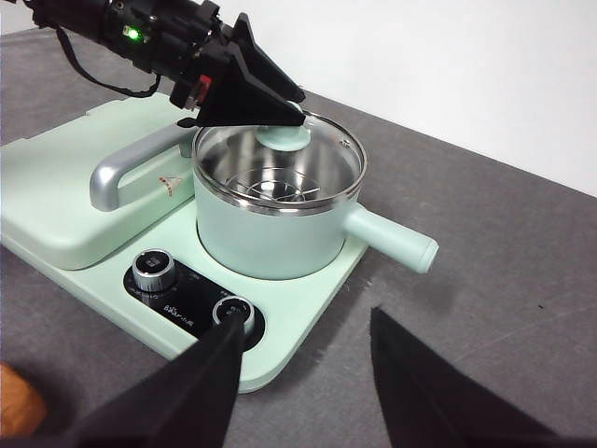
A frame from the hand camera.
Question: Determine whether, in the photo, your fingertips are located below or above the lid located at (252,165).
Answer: below

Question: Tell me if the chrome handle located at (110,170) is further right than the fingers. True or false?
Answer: false

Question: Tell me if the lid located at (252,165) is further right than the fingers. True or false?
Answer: false

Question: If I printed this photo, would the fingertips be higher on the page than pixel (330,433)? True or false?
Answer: true

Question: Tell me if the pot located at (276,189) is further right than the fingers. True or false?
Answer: false

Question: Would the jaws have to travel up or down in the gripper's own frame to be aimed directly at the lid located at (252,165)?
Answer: down

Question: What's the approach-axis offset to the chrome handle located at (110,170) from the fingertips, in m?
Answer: 0.252

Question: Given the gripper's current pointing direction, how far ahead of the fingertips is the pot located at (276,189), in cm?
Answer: 30.5

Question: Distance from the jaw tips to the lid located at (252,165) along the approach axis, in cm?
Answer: 31.5

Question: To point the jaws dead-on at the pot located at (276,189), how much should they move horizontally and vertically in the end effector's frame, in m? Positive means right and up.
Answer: -0.030, -0.050

